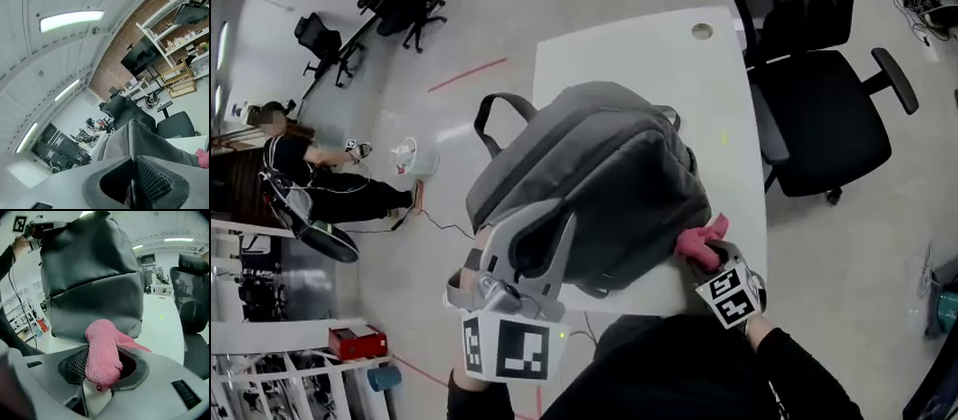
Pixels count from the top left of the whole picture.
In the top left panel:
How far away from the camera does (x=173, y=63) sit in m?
1.84

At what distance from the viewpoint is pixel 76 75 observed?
392.8cm

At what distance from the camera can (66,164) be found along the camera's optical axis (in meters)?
4.13

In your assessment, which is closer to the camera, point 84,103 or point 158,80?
point 158,80

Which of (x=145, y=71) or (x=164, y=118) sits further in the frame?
(x=145, y=71)

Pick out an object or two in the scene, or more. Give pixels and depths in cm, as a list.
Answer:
- cloth (206, 157): 11.7 cm

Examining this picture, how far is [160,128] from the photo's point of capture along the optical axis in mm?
926

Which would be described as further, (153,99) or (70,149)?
(70,149)

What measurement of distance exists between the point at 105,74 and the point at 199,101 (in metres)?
3.91

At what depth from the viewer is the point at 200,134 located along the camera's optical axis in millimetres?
637

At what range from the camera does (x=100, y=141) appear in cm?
170.0

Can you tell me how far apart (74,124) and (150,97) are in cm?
414.8

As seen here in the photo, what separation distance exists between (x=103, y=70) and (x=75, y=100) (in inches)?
98.53

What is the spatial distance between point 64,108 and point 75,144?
212.2 cm

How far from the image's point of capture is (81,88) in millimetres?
5365

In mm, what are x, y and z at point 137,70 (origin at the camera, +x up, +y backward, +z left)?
(1157, -2606, -1018)

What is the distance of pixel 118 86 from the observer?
4144 mm

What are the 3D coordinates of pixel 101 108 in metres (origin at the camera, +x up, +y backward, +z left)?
(-0.168, -4.086, 0.147)
